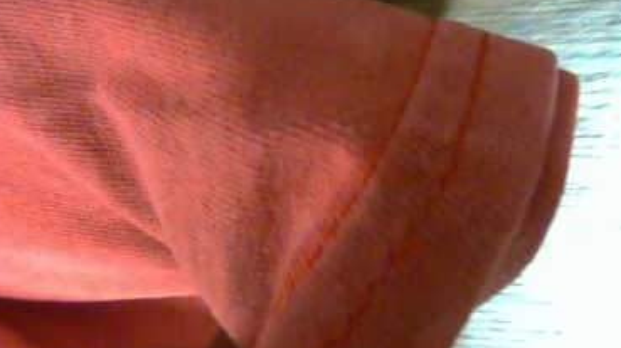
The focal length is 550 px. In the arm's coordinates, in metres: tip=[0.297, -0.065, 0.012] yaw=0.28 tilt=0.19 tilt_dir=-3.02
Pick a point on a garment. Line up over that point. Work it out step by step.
Garment: at (106, 152)
Where the gripper would land: (313, 220)
Error right in the picture: about -0.032 m
Error up in the picture: about 0.025 m
Picture right, in the arm's axes = (cos(yaw), sin(yaw)) = (cos(0.28), sin(0.28)) = (0.961, 0.276)
Picture up, in the arm's axes = (-sin(yaw), cos(yaw)) = (-0.276, 0.961)
Move = error right * picture right + error up * picture up = -0.032 * (0.961, 0.276) + 0.025 * (-0.276, 0.961) = (-0.038, 0.015) m
New position = tip + move = (0.297, -0.065) + (-0.038, 0.015) = (0.259, -0.050) m
Distance to move = sqrt((-0.038)^2 + 0.015^2) = 0.041 m
Lined up before moving (within 0.02 m)? 0.041 >= 0.02, so no
